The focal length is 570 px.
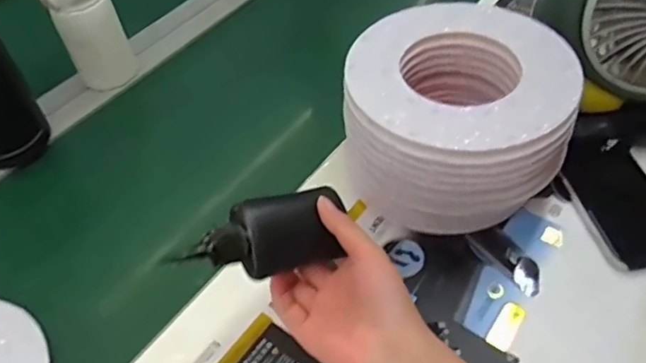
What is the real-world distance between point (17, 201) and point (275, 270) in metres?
0.417

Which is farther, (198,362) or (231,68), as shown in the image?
(231,68)

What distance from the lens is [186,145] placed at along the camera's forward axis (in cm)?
74.6

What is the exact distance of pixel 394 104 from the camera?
1.528 ft

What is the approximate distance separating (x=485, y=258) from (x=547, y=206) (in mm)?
87

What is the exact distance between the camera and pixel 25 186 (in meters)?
0.665

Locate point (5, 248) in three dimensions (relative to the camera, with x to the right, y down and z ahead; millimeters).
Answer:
(-368, 78, 657)

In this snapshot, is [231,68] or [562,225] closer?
[562,225]

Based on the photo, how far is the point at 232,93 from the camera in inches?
28.98

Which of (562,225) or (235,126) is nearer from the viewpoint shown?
(562,225)

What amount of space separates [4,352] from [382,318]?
1.128 ft

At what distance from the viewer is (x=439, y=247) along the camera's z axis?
1.718ft

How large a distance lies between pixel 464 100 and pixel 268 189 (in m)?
0.309

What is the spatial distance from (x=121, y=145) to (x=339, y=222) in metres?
0.421

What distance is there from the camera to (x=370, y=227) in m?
0.559

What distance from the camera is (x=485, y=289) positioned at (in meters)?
0.500

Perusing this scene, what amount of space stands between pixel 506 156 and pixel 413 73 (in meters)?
0.135

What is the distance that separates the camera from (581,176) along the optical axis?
644 millimetres

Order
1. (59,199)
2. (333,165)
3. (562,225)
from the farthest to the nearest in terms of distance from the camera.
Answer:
(59,199) > (333,165) > (562,225)

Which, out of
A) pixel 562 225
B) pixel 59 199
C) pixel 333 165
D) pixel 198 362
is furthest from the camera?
pixel 59 199

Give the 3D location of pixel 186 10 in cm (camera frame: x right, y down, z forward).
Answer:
(-20.7, -25.8, 84.1)

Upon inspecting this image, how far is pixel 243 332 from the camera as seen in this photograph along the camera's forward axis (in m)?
0.491

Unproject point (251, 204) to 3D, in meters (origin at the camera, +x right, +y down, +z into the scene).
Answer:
(-0.050, 0.016, 0.398)
